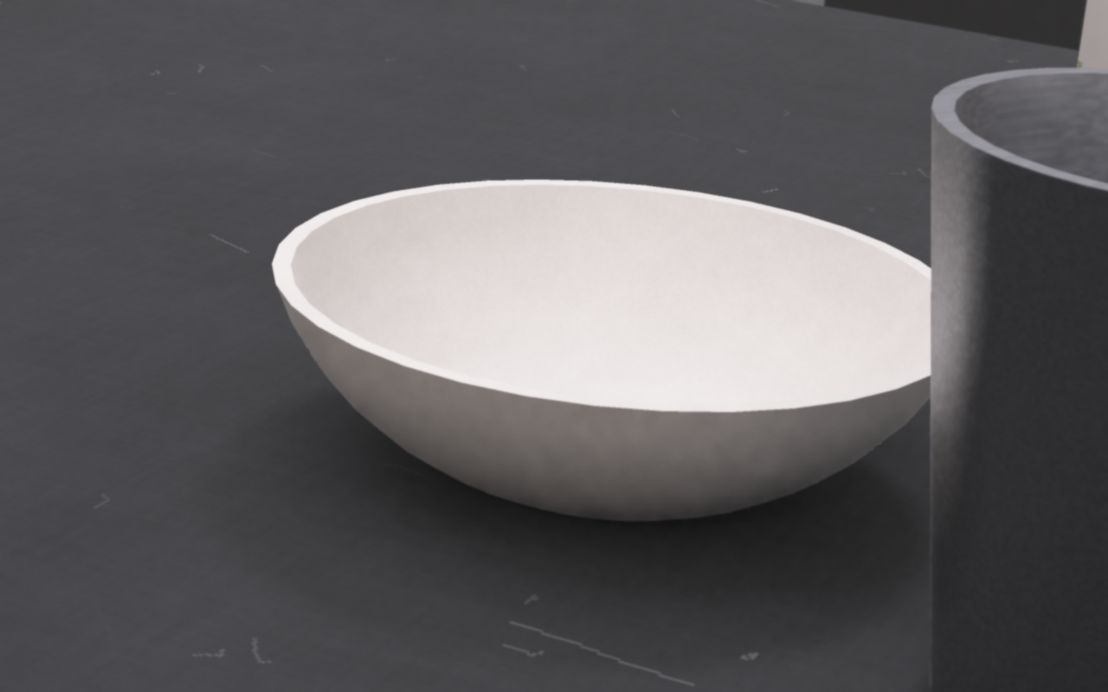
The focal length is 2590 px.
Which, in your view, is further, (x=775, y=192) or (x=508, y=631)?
(x=775, y=192)

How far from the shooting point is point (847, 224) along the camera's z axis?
1.906ft

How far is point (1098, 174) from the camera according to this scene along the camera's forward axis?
371mm

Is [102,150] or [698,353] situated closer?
[698,353]

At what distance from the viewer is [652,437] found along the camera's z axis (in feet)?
1.244

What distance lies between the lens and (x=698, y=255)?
0.478 meters

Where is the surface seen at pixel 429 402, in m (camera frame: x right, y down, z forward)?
(-0.019, 0.008, 0.387)

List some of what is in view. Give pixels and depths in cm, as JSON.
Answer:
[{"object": "bowl", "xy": [612, 334], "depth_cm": 47.3}]

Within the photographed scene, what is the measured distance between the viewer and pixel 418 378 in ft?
1.262

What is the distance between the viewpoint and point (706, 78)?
0.699 metres

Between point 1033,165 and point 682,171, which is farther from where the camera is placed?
point 682,171

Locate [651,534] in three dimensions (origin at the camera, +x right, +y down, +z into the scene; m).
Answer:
(0.015, 0.030, 0.412)

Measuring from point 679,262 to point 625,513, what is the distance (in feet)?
0.287

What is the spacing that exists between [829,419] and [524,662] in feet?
0.197

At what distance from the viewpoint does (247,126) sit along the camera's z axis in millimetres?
617

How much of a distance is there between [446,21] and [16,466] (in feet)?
1.129

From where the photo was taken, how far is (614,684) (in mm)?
363

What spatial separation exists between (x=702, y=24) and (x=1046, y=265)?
449 mm
